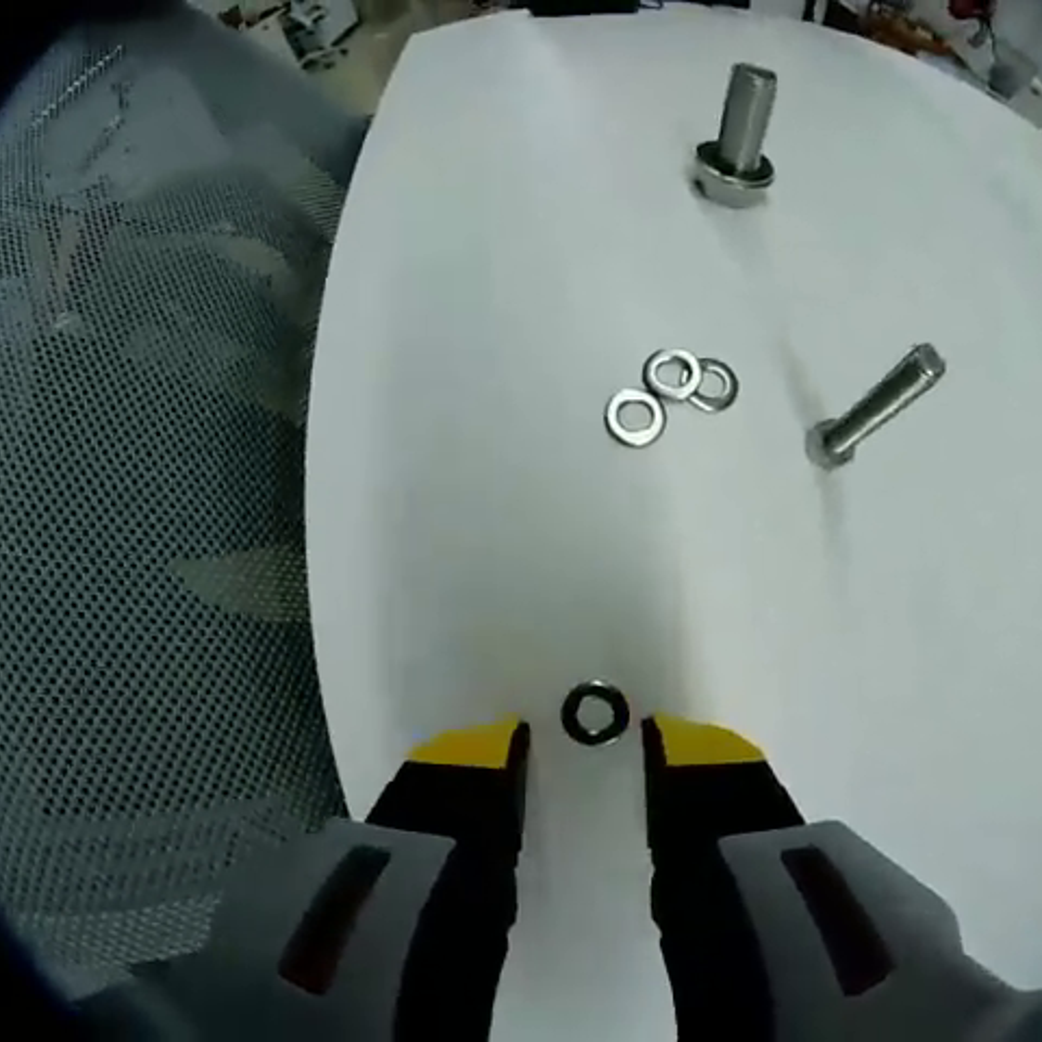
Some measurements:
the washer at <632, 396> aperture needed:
1.9 centimeters
